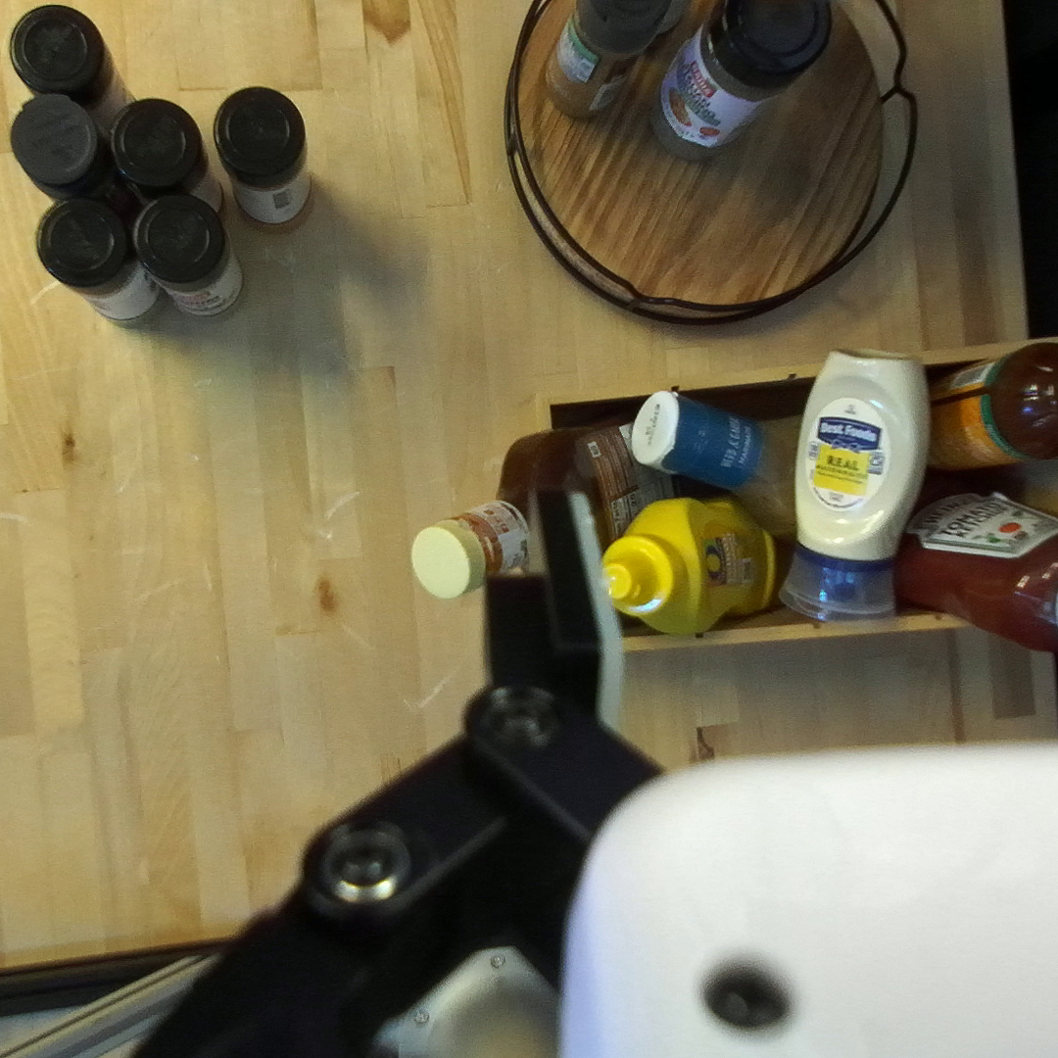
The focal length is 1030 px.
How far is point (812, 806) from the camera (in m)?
0.088
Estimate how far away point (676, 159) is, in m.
0.615
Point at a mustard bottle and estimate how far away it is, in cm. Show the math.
Position in the image: (689, 571)
Endpoints: (671, 498), (707, 630)
Span in pixels = √((707 - 671)² + (630 - 498)²) = 137 px
True span ≈ 7.2 cm
Distance from the camera = focal length · true span / span in pixels = 1030 · 7.2 / 137 = 54.1 cm
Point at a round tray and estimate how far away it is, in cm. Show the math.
Position in the image: (696, 240)
Endpoints: (508, 161), (911, 161)
Span in pixels = 911 - 508 = 403 px
True span ≈ 25.2 cm
Distance from the camera = focal length · true span / span in pixels = 1030 · 25.2 / 403 = 64.4 cm
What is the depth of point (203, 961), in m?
0.588
